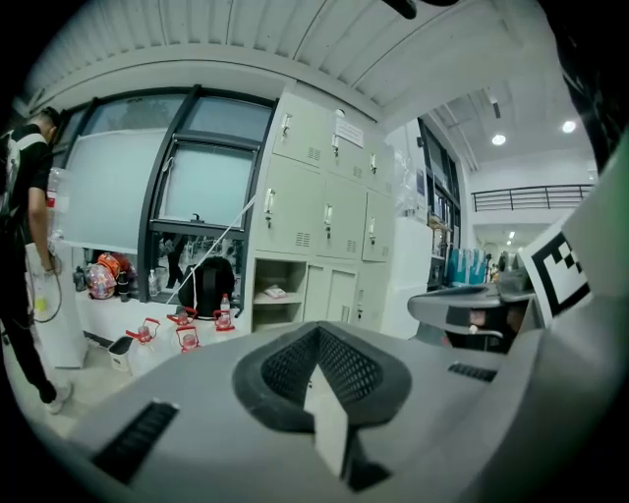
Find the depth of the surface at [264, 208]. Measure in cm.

It's about 60.2 centimetres away.

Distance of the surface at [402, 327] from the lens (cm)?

Estimated at 101.5 centimetres.

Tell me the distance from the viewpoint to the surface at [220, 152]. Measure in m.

Estimated at 1.081 metres.

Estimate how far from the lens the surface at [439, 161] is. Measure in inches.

It's 126.9 inches away.

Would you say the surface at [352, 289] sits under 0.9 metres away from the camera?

yes

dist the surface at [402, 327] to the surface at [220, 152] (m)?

That's roughly 2.188 metres.

